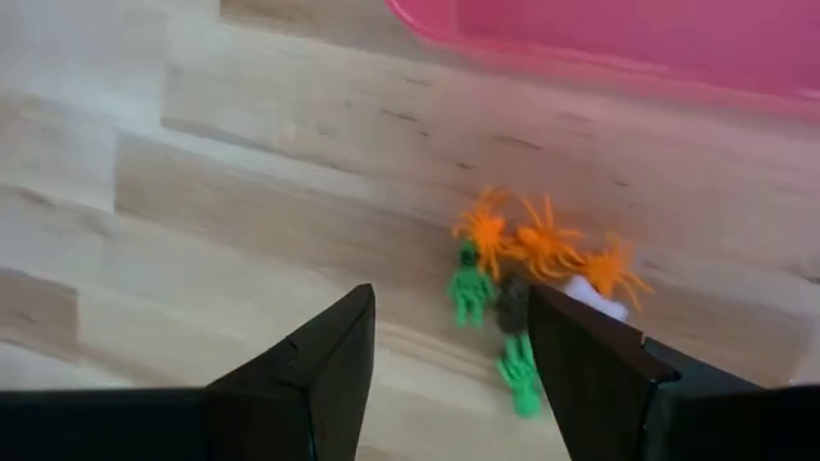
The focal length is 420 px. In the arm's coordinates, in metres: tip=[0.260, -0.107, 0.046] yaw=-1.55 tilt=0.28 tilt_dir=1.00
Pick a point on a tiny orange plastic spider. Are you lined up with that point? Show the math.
Tiny orange plastic spider: at (482, 228)
Going straight down, the gripper lands at: (476, 254)
Error right in the image ≈ 0.002 m
Error up in the image ≈ 0.010 m
Image right, in the arm's axes = (cos(yaw), sin(yaw)) = (cos(-1.55), sin(-1.55)) = (0.021, -1.000)
Image up, in the arm's axes = (-sin(yaw), cos(yaw)) = (1.000, 0.021)
Move = error right × image right + error up × image up = 0.002 × (0.021, -1.000) + 0.010 × (1.000, 0.021) = (0.010, -0.002) m
New position = tip + move = (0.260, -0.107) + (0.010, -0.002) = (0.270, -0.109) m
Distance to move = √(0.010² + (-0.002)²) = 0.010 m
Lined up (within 0.02 m)? 0.010 < 0.02, so yes
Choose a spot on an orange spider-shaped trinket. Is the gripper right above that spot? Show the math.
Orange spider-shaped trinket: at (605, 269)
Going straight down, the gripper lands at: (476, 254)
Error right in the image ≈ 0.046 m
Error up in the image ≈ -0.003 m
Image right, in the arm's axes = (cos(yaw), sin(yaw)) = (cos(-1.55), sin(-1.55)) = (0.021, -1.000)
Image up, in the arm's axes = (-sin(yaw), cos(yaw)) = (1.000, 0.021)
Move = error right × image right + error up × image up = 0.046 × (0.021, -1.000) + (-0.003) × (1.000, 0.021) = (-0.002, -0.046) m
New position = tip + move = (0.260, -0.107) + (-0.002, -0.046) = (0.258, -0.153) m
Distance to move = √((-0.002)² + (-0.046)²) = 0.046 m
Lined up (within 0.02 m)? 0.046 ≥ 0.02, so no
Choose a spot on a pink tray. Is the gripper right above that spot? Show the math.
Pink tray: at (713, 50)
Going straight down, the gripper lands at: (476, 254)
Error right in the image ≈ 0.073 m
Error up in the image ≈ 0.072 m
Image right, in the arm's axes = (cos(yaw), sin(yaw)) = (cos(-1.55), sin(-1.55)) = (0.021, -1.000)
Image up, in the arm's axes = (-sin(yaw), cos(yaw)) = (1.000, 0.021)
Move = error right × image right + error up × image up = 0.073 × (0.021, -1.000) + 0.072 × (1.000, 0.021) = (0.074, -0.071) m
New position = tip + move = (0.260, -0.107) + (0.074, -0.071) = (0.334, -0.178) m
Distance to move = √(0.074² + (-0.071)²) = 0.103 m
Lined up (within 0.02 m)? 0.103 ≥ 0.02, so no
